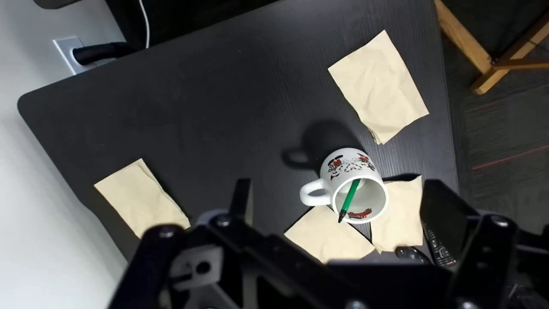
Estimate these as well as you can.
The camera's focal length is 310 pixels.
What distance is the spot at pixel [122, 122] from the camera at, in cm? Roughly 54.4 cm.
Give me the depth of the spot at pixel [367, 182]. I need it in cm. That's 58.6 cm.
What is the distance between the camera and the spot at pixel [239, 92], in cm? Roughly 52.6 cm.
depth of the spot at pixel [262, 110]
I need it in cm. Somewhere near 53.9 cm.
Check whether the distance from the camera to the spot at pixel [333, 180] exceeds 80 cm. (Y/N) N
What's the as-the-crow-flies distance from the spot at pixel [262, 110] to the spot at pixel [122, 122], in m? About 0.243 m, straight-line.
